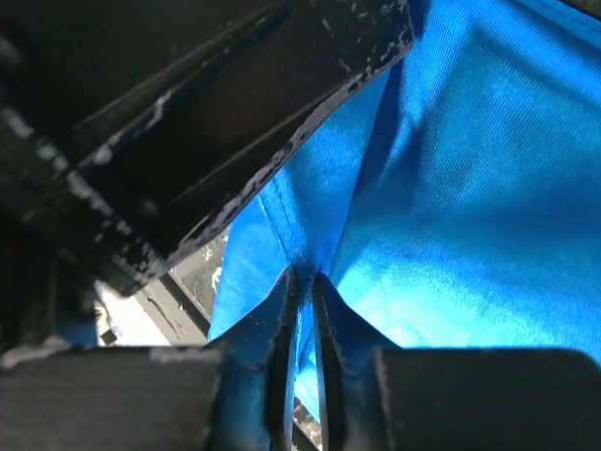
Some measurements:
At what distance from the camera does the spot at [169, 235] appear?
approx. 7.6 cm

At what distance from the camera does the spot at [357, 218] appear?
approx. 14.4 cm

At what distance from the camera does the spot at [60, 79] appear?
approx. 6.2 cm

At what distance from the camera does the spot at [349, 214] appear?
approx. 14.5 cm

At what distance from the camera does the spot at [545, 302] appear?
approx. 11.3 cm

